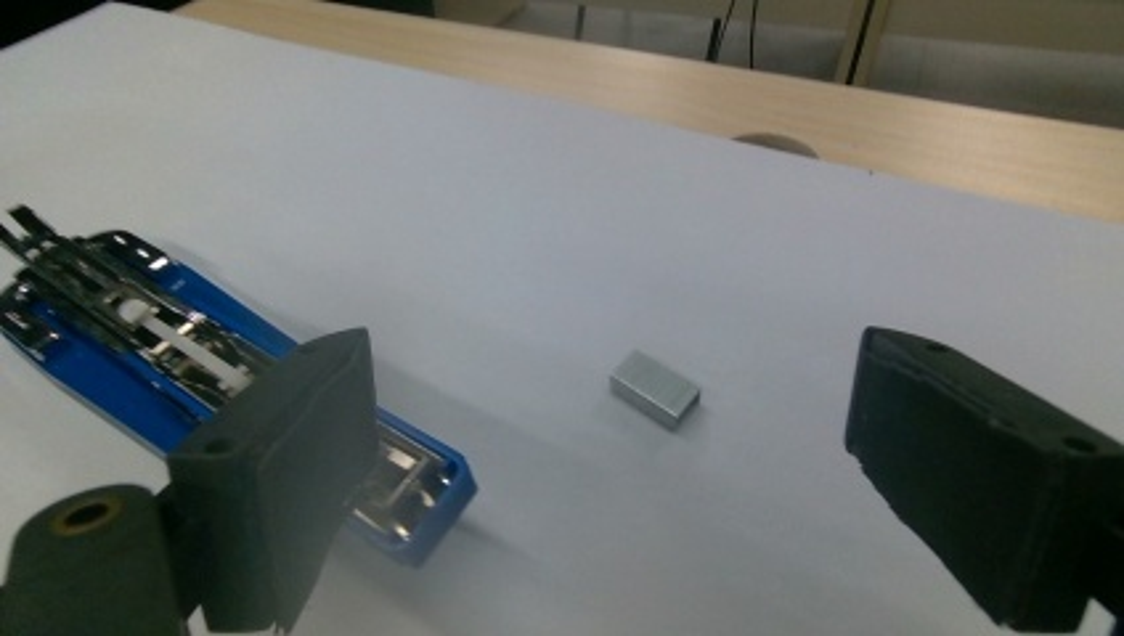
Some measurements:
> Which object has less sideways clearance from the picture's right border, the small staple block at <645, 382> or the blue stapler?
The small staple block
> Would it be wrong to say the blue stapler is in the left half of the picture?
No
